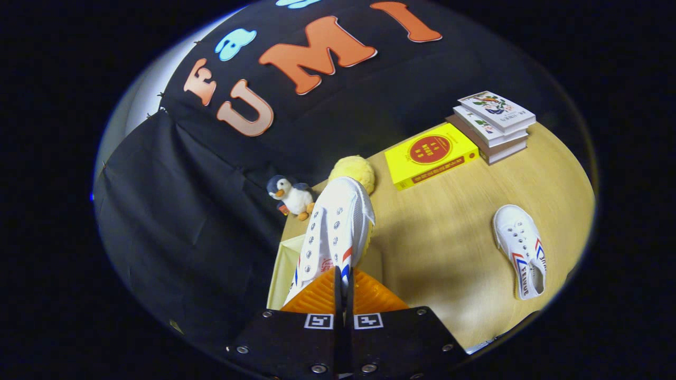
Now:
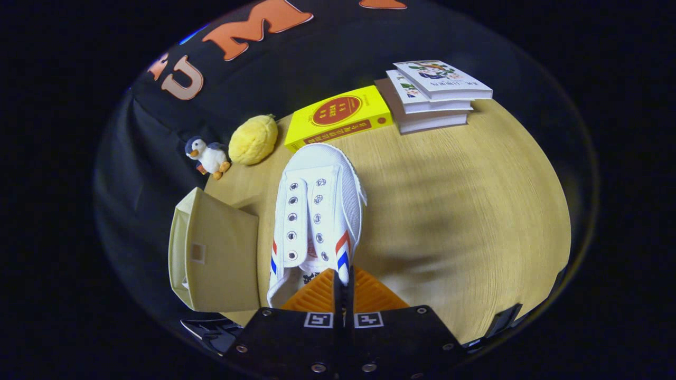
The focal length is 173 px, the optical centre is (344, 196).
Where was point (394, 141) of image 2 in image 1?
[486, 171]
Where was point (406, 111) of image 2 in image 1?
[489, 145]
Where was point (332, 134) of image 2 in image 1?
[435, 171]
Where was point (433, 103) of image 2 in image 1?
[506, 136]
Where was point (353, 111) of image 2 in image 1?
[447, 149]
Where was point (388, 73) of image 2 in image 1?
[456, 109]
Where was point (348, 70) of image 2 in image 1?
[419, 110]
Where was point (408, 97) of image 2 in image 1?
[488, 134]
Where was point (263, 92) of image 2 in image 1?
[341, 133]
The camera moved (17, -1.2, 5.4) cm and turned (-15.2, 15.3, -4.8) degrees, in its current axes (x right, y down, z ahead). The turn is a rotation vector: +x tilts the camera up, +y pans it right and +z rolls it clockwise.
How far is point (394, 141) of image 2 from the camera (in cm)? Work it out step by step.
In image 1: (486, 171)
Lens distortion: too large to triangulate
Depth ≈ 32.1 cm
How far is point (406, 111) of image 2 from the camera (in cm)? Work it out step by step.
In image 1: (489, 145)
Lens distortion: too large to triangulate
Depth ≈ 27.8 cm
